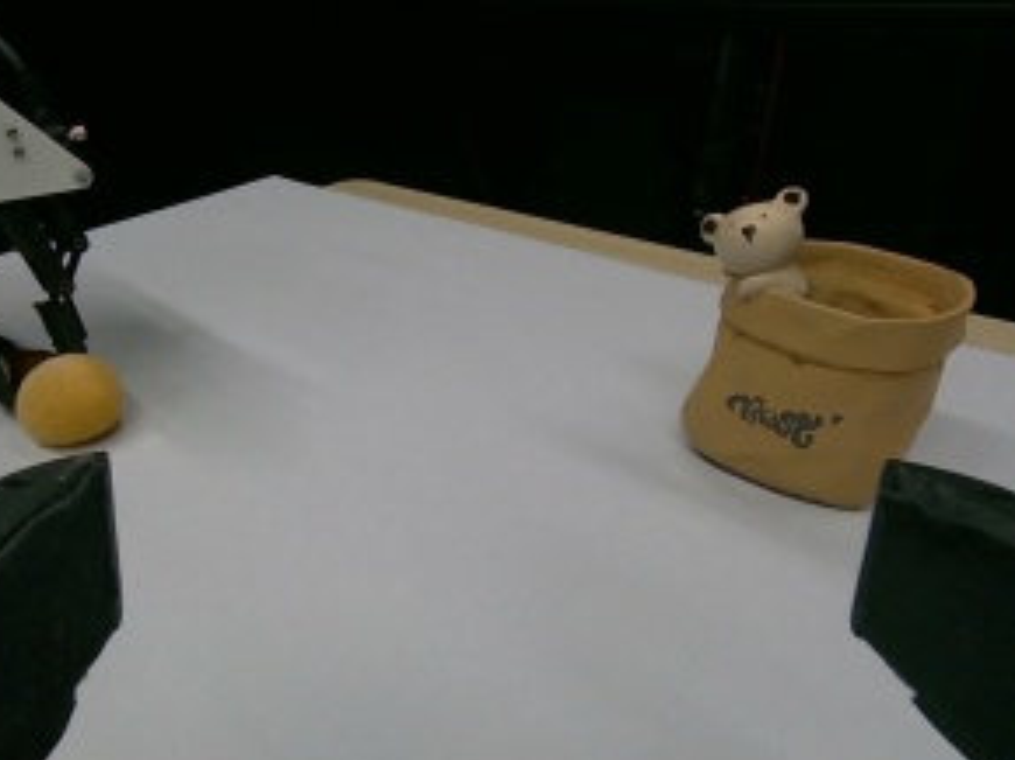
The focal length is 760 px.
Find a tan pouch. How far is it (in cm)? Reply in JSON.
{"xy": [827, 372], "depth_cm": 25.3}
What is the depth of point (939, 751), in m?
0.194
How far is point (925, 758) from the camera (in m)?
0.192
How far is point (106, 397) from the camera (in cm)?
33.5
